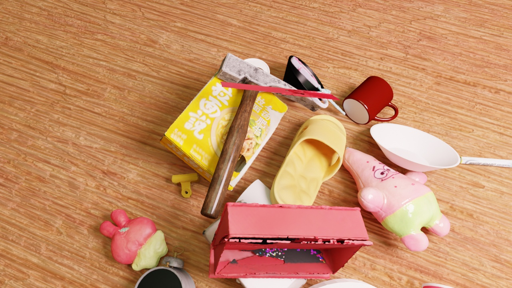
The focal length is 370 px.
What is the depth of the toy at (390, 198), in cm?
69.3
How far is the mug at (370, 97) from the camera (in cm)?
79.4
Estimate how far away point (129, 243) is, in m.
0.654
